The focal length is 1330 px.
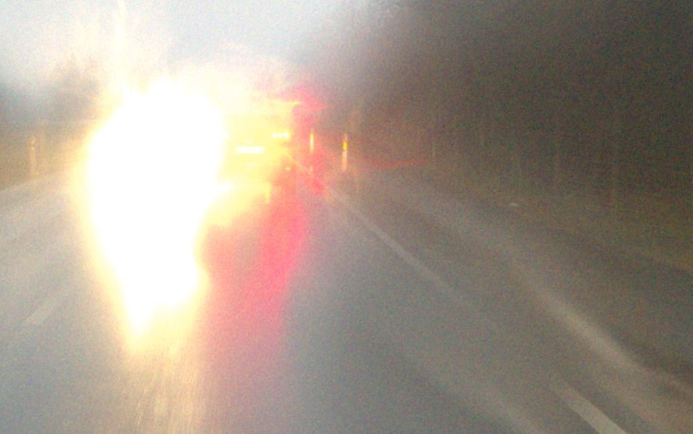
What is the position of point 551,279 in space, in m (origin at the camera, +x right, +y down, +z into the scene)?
(2.04, 0.59, 13.46)

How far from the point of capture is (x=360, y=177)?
3685 centimetres

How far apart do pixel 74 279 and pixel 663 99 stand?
15193 millimetres

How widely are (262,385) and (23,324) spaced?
104 inches

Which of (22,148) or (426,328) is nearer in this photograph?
(426,328)

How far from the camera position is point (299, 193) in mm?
23918

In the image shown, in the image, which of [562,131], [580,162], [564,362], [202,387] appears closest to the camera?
[202,387]

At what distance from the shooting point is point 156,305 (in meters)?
10.6

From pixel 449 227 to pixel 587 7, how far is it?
8.25 metres

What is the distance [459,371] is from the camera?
8100 millimetres

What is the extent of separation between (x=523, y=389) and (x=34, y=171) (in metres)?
29.8

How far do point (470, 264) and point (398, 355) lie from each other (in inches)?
260

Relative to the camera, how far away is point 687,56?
23.5 metres

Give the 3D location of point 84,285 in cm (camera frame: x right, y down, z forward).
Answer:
(-240, 60, 1212)

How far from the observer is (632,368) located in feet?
28.7

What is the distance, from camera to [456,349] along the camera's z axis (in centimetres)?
897

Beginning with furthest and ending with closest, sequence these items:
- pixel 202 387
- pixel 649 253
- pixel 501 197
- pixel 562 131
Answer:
1. pixel 562 131
2. pixel 501 197
3. pixel 649 253
4. pixel 202 387

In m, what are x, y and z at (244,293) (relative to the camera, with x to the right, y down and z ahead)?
(-1.82, 1.29, 23.69)

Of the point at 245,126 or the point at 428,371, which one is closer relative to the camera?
the point at 428,371

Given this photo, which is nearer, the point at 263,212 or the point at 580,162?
the point at 263,212

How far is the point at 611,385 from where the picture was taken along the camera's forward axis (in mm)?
8195

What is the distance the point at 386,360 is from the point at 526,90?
29256 millimetres

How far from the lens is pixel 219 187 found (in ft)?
78.0
